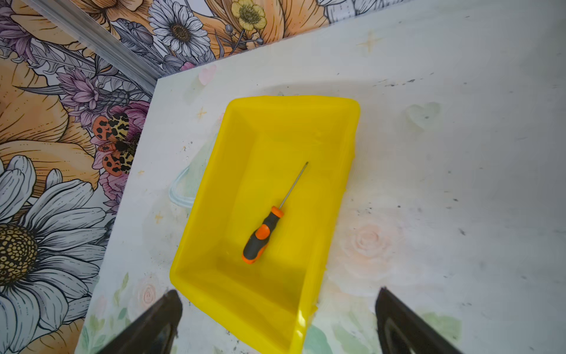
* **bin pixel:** (276, 138)
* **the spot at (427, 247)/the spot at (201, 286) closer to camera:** the spot at (427, 247)
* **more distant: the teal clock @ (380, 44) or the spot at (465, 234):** not in the image
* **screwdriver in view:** YES
